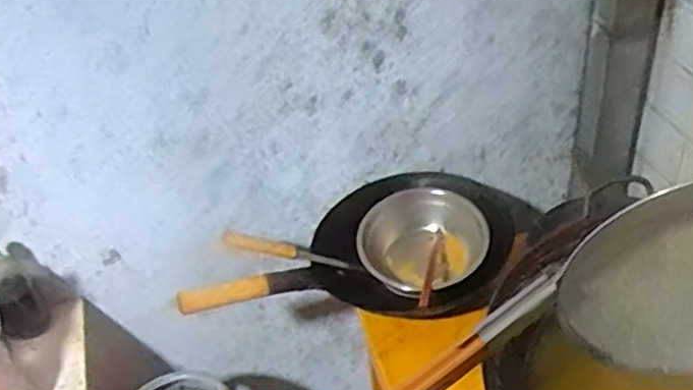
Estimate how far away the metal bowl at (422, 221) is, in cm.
120.8
